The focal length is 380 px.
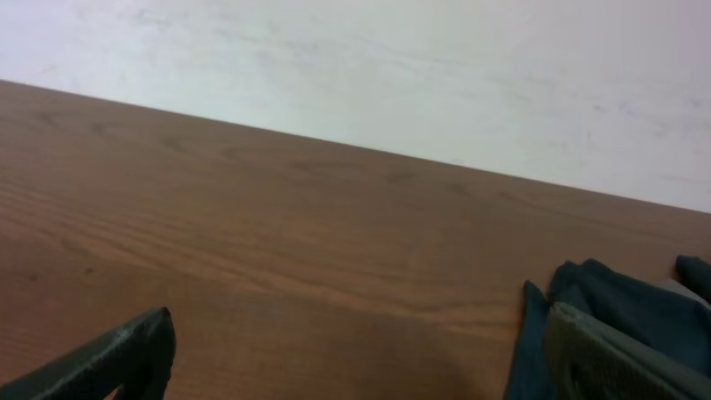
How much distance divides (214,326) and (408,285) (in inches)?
6.80

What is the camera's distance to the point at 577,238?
466 millimetres

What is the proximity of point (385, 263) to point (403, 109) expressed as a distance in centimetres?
28.2

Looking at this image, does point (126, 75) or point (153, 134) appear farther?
point (126, 75)

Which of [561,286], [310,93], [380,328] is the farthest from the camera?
[310,93]

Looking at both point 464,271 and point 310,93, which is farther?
point 310,93

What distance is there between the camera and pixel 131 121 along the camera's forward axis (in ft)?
1.885

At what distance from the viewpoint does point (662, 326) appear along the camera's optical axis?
1.052ft

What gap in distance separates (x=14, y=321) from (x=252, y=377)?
0.176m

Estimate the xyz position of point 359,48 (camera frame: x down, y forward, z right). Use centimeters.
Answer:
(-21.7, 53.7, 0.6)

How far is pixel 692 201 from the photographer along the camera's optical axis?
575 millimetres

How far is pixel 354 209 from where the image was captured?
0.453 meters

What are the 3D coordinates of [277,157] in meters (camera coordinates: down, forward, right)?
(-0.061, 0.540, -0.112)

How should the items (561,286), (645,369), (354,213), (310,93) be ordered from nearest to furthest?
(645,369) → (561,286) → (354,213) → (310,93)

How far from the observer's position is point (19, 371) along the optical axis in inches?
9.38

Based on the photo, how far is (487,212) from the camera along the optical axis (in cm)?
49.1

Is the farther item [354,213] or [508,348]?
[354,213]

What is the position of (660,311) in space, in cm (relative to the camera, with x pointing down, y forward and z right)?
(10.0, 33.6, 27.5)

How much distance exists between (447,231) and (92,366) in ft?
1.331

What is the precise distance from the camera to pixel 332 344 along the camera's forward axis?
0.289m

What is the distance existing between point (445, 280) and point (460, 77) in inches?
12.25

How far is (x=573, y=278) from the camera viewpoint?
375 mm

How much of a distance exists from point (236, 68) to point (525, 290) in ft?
1.639
